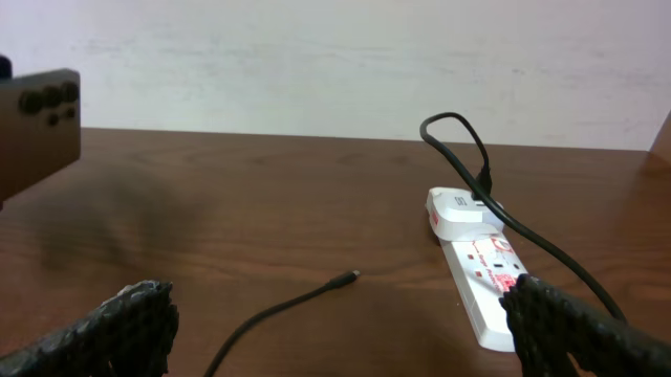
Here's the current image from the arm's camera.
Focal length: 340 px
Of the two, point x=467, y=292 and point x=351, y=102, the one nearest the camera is point x=467, y=292.
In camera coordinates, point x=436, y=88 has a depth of twenty-two inches.
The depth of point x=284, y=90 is twenty-two inches.
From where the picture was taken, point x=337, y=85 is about twenty-two inches away.
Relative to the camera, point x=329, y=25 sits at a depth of twenty inches.
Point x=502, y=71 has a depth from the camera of twenty-one inches.
